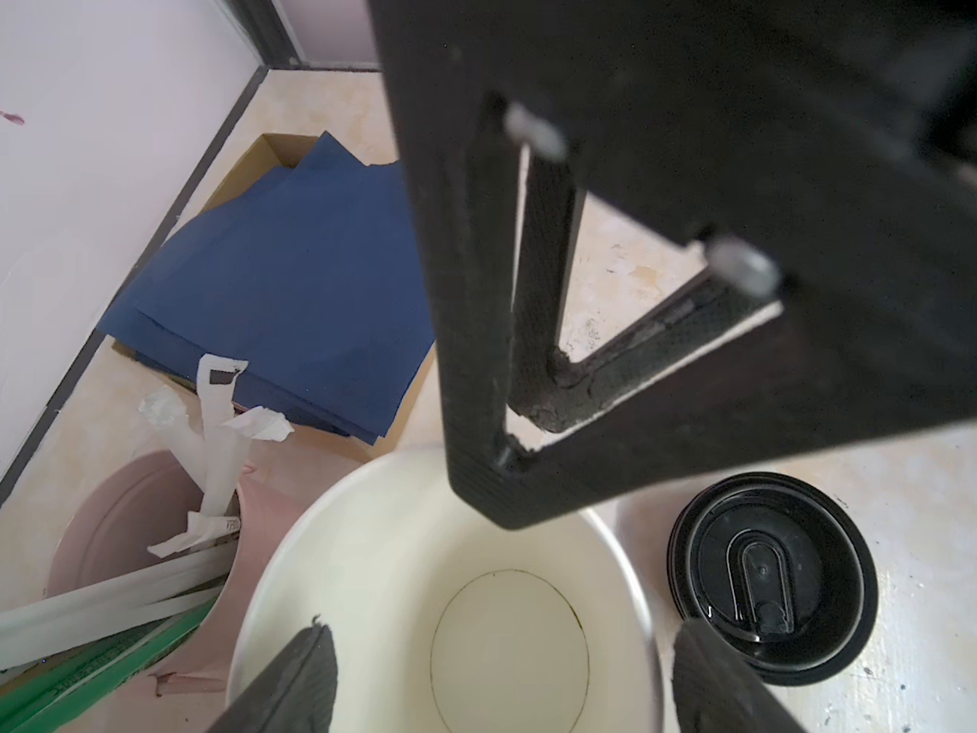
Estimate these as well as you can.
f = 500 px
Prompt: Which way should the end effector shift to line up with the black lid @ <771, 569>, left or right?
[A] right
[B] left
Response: A

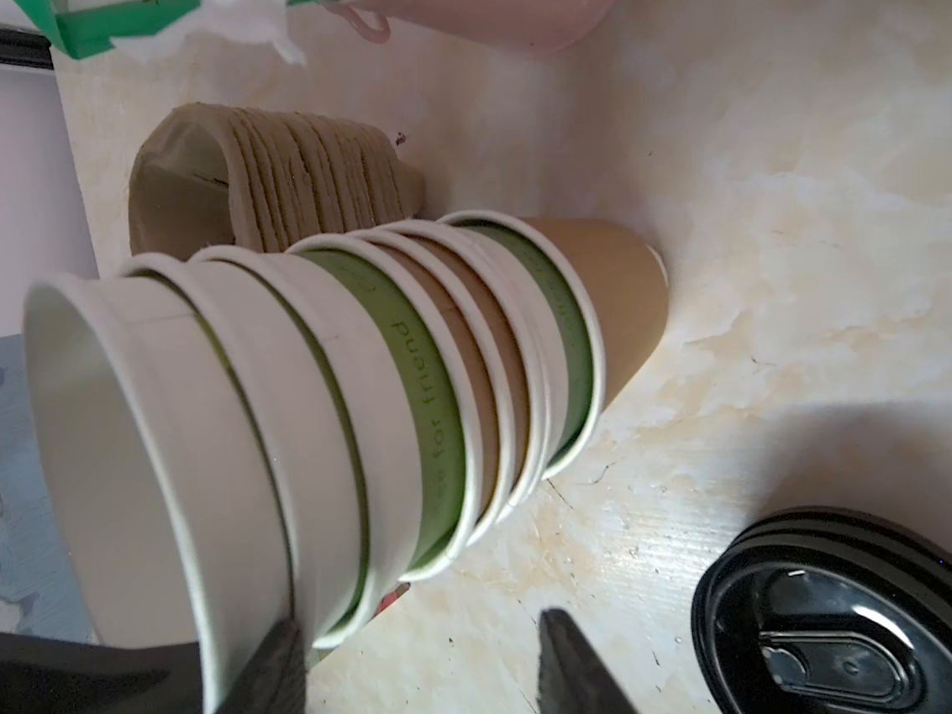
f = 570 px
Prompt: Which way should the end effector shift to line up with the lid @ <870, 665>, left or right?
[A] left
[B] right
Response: B

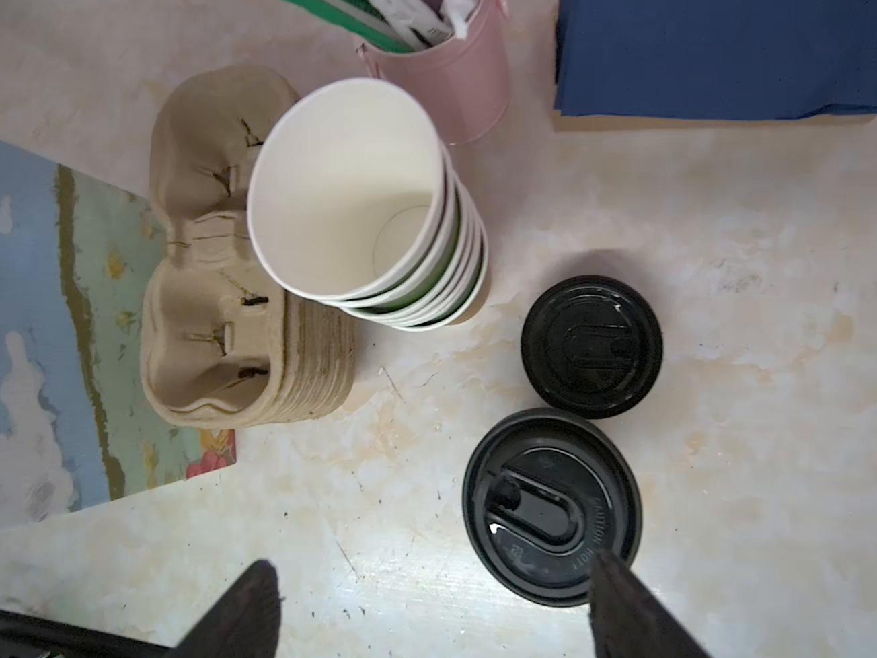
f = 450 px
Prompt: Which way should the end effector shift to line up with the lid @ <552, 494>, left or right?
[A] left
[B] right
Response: B

